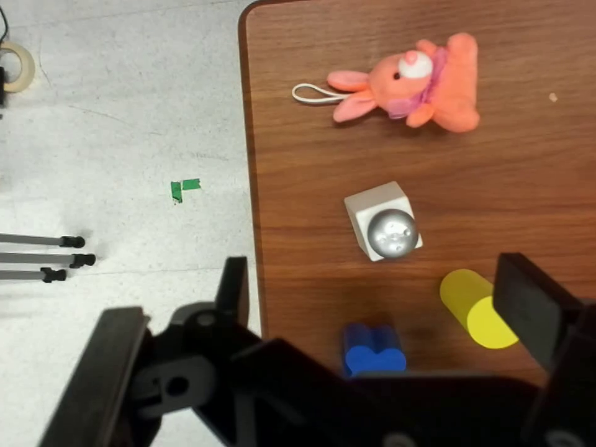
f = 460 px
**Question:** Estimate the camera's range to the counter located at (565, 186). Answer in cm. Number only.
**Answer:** 29.3

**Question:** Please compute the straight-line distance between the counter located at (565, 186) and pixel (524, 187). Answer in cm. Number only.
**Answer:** 2.5

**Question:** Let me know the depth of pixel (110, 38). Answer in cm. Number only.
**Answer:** 106.0

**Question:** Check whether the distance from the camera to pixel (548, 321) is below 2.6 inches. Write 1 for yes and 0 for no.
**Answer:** 0

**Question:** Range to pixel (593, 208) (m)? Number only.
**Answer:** 0.293

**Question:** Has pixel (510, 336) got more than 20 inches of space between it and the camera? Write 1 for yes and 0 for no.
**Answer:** 0

